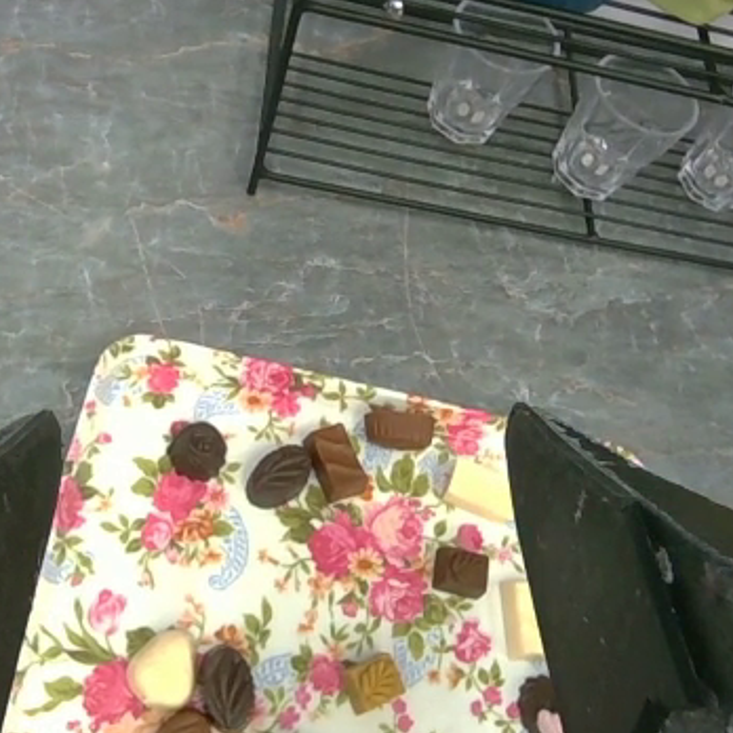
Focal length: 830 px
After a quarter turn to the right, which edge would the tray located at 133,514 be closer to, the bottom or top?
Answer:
top
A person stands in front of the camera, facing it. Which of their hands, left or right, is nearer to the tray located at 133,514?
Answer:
right
